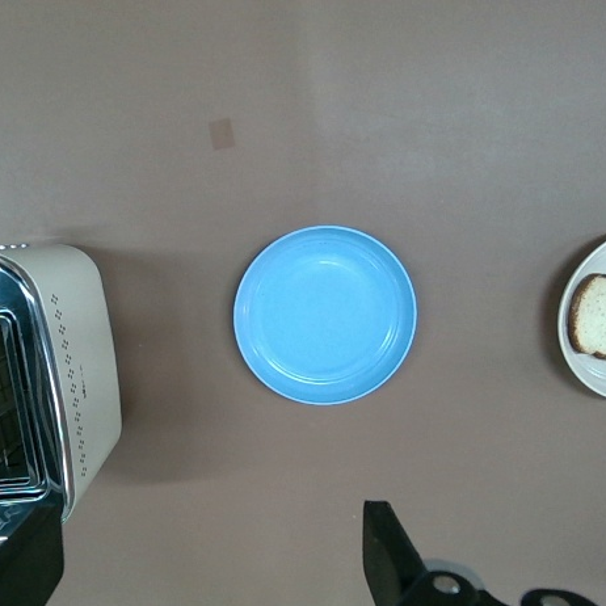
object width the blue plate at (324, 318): 19.9 cm
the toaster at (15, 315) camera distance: 39.5 cm
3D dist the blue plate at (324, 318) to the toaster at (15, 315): 31.9 cm
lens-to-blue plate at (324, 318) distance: 56.9 cm
